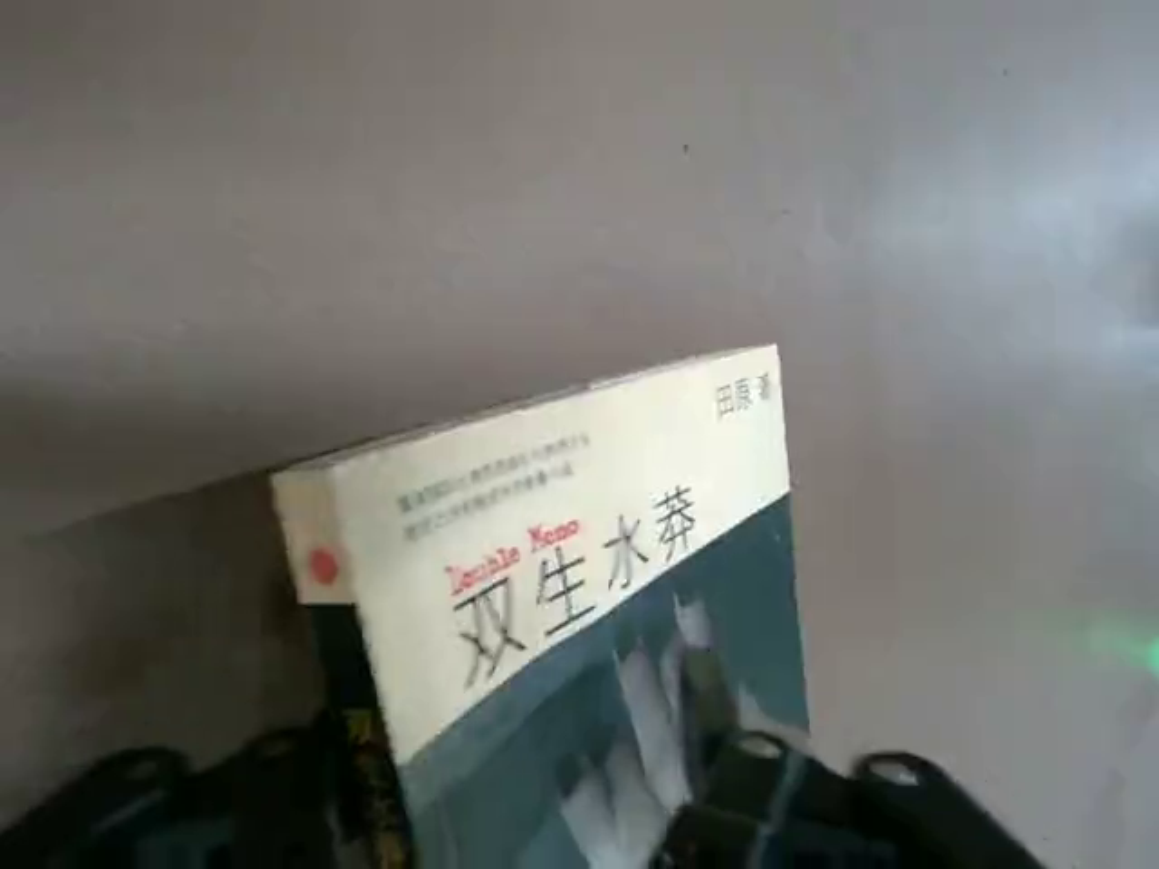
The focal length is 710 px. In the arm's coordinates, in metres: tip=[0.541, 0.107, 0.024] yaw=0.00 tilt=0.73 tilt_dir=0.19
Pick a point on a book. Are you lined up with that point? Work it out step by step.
Book: pixel (526, 578)
Where the gripper would land if lowered vertically: (545, 672)
Error right in the image ≈ -0.011 m
Error up in the image ≈ 0.023 m
Image right, in the arm's axes = (cos(yaw), sin(yaw)) = (cos(0.00), sin(0.00)) = (1.000, 0.000)
Image up, in the arm's axes = (-sin(yaw), cos(yaw)) = (0.000, 1.000)
Move = error right · image right + error up · image up = -0.011 · (1.000, 0.000) + 0.023 · (0.000, 1.000) = (-0.011, 0.023) m
Target = tip + move = (0.541, 0.107) + (-0.011, 0.023) = (0.530, 0.130) m
Length of the move = √((-0.011)² + 0.023²) = 0.025 m
Lined up (within 0.02 m)? 0.025 ≥ 0.02, so no
